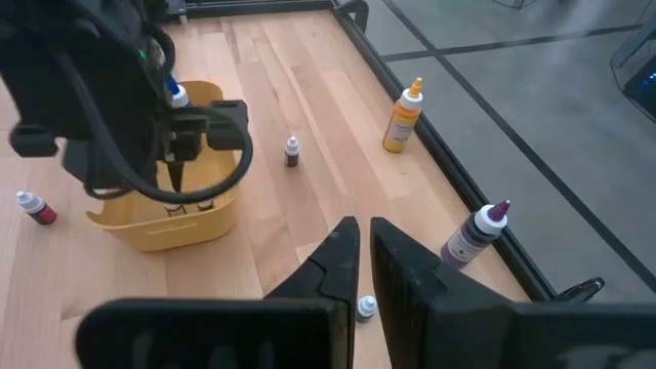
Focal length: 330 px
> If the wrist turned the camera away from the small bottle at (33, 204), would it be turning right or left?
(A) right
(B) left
(A) right
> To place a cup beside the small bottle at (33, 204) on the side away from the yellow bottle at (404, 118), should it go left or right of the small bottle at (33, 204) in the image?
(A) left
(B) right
(A) left
